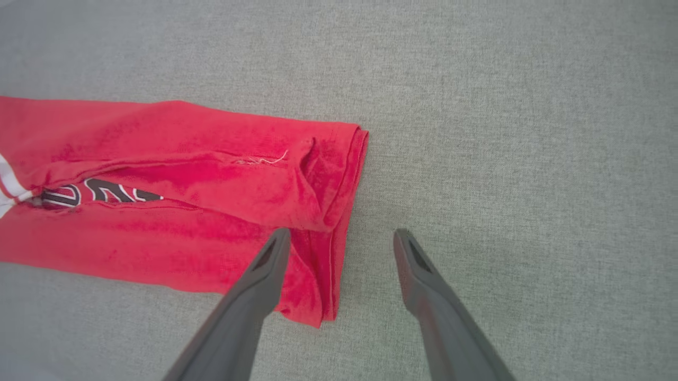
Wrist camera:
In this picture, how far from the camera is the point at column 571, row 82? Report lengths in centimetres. Approximately 17.1 cm.
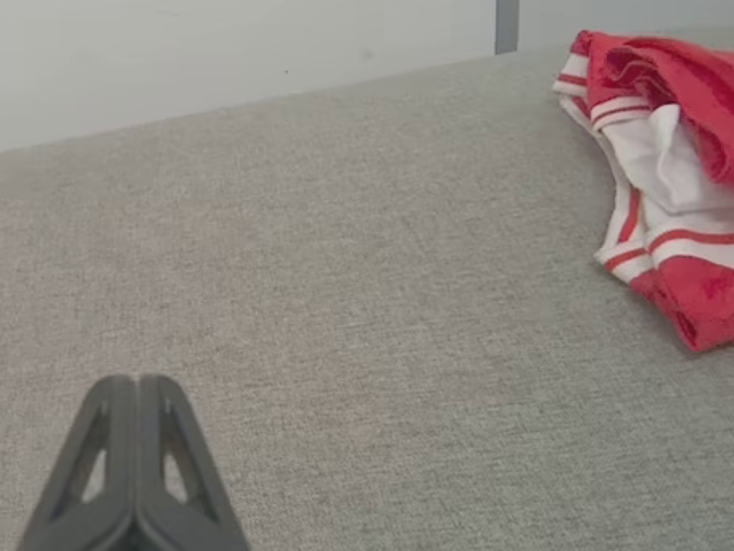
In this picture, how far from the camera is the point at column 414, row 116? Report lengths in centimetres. Approximately 41.7 cm.
